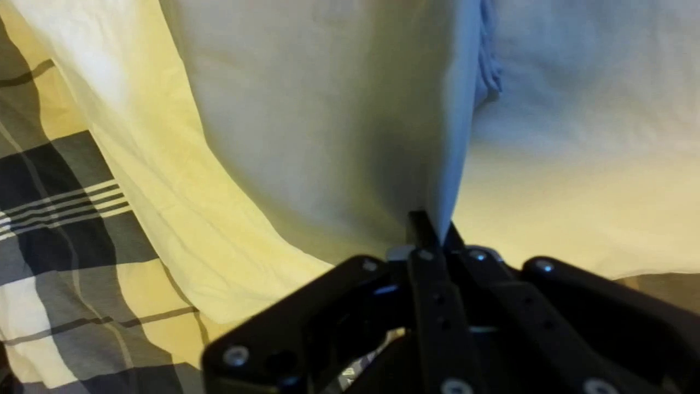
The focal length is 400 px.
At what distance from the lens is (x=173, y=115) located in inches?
12.87

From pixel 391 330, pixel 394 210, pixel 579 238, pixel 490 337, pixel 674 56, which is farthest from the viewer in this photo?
pixel 579 238

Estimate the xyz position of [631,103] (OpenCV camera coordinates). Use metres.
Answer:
(0.151, -0.052, 0.218)

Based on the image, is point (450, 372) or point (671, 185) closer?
point (450, 372)

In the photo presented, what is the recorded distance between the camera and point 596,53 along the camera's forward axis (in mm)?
215

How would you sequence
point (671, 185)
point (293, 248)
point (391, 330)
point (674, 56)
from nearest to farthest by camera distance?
point (391, 330), point (674, 56), point (671, 185), point (293, 248)

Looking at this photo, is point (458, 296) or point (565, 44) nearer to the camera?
point (458, 296)

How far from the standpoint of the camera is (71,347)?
544 mm

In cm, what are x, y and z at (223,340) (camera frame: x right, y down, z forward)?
(-2.9, 3.2, 9.1)

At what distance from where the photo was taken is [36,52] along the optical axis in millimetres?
440

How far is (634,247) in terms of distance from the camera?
9.92 inches

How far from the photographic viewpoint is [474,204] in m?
0.274

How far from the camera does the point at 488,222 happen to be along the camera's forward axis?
0.907ft

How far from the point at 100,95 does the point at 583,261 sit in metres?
0.393

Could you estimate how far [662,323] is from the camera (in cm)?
9.5

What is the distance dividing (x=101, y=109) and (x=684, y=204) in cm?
42.9

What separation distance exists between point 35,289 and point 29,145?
0.200 meters

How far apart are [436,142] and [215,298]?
34.1 centimetres

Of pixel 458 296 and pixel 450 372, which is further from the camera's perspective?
pixel 458 296

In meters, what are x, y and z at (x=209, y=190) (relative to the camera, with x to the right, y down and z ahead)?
(-0.122, -0.007, 0.342)

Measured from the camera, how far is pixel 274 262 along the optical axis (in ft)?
1.164

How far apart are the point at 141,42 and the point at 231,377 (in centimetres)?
31.5
